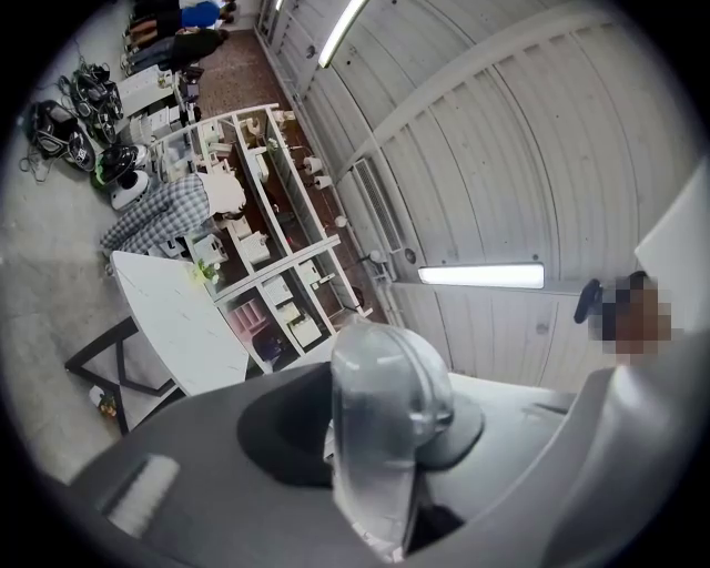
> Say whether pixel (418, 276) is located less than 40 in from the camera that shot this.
no
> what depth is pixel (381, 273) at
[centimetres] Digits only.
262.7
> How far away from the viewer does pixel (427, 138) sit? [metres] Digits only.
1.275
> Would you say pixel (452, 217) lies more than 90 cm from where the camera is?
yes
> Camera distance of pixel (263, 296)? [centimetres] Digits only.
152.9
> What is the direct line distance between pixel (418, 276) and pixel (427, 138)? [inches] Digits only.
70.1
